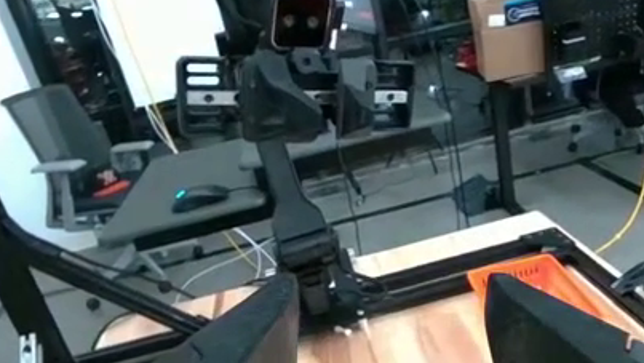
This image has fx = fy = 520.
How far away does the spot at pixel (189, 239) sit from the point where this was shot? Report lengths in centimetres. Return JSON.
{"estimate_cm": 112.9}
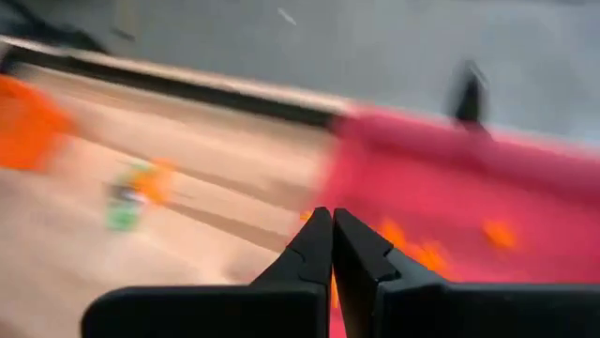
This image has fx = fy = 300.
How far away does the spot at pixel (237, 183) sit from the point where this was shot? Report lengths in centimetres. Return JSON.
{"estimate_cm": 33.8}
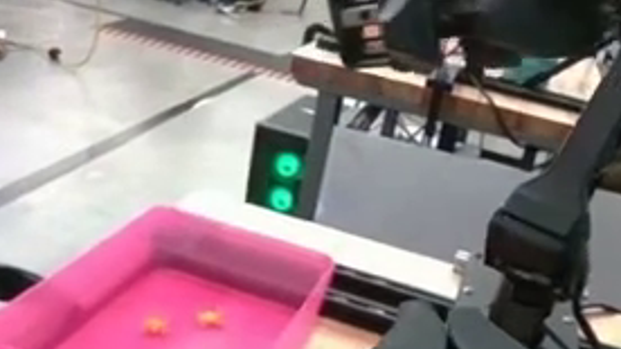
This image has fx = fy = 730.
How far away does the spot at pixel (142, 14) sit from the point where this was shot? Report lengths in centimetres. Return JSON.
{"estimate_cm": 550.1}
